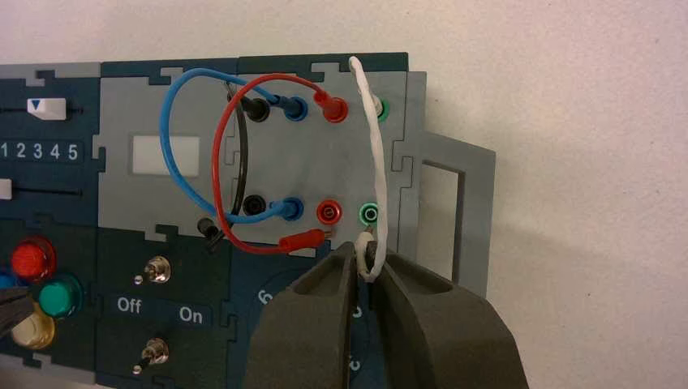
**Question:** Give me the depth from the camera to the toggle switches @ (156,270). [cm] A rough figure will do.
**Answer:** 21 cm

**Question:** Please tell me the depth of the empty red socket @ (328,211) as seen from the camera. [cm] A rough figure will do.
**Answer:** 19 cm

